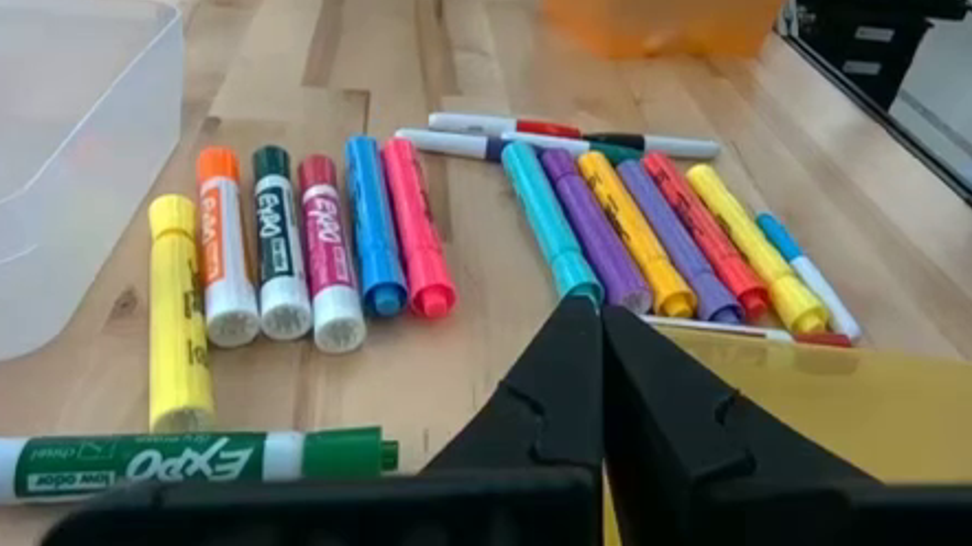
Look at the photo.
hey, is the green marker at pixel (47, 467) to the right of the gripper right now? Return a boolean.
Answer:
False
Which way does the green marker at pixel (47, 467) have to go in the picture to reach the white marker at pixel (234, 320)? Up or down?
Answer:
Up.
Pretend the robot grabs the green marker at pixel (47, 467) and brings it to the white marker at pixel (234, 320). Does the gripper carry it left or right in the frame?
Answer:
Right.
